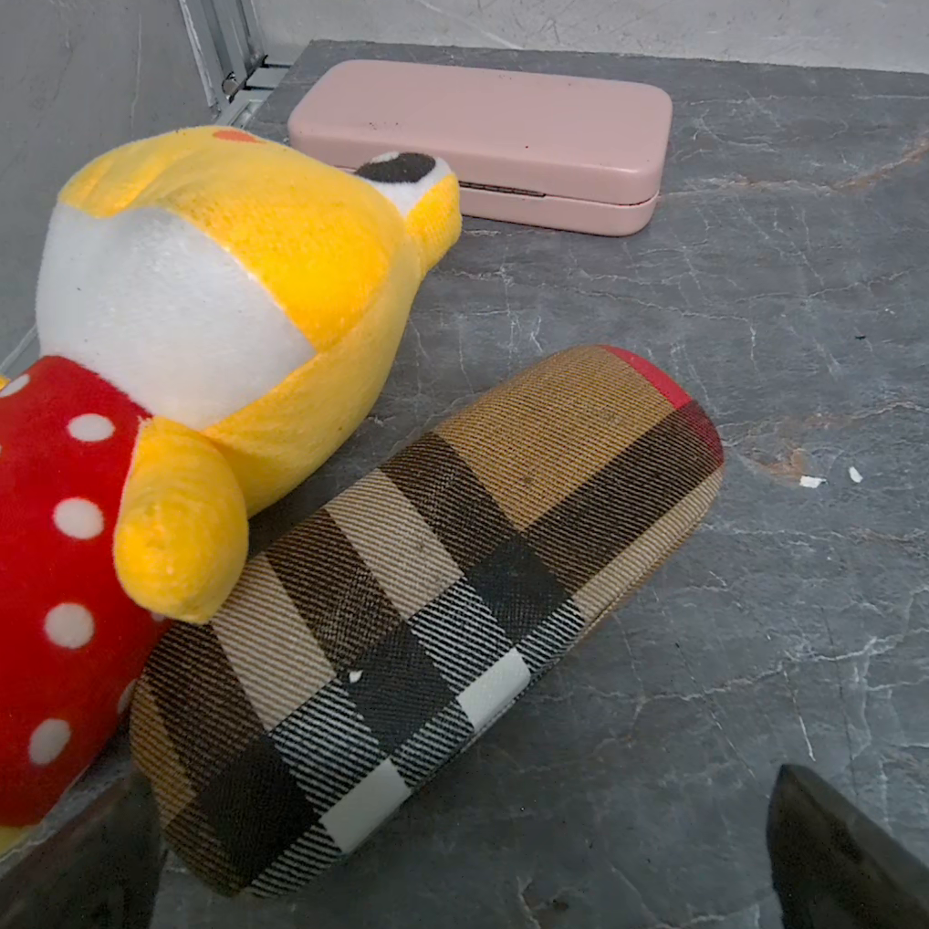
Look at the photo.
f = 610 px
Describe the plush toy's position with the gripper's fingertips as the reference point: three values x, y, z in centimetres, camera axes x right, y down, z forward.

[-8.4, -4.3, 2.0]

